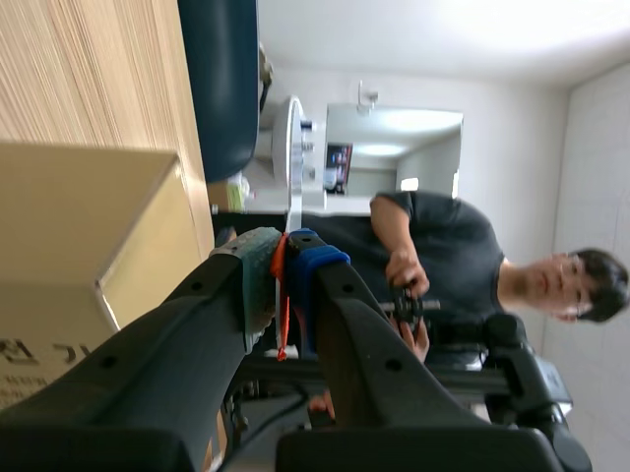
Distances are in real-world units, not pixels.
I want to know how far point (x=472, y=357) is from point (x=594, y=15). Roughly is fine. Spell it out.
one hundred fifty-eight centimetres
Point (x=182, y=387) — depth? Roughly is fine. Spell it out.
seven centimetres
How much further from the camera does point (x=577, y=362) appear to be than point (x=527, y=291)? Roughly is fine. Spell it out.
one hundred twelve centimetres
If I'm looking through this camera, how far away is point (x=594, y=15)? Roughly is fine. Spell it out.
one hundred sixty centimetres
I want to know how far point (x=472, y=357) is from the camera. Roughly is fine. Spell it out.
ninety-nine centimetres
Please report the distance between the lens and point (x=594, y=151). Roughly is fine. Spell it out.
two hundred fifteen centimetres
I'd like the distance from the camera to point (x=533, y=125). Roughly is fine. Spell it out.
two hundred forty-two centimetres
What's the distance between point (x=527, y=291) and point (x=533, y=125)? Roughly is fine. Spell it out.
one hundred seventy-seven centimetres
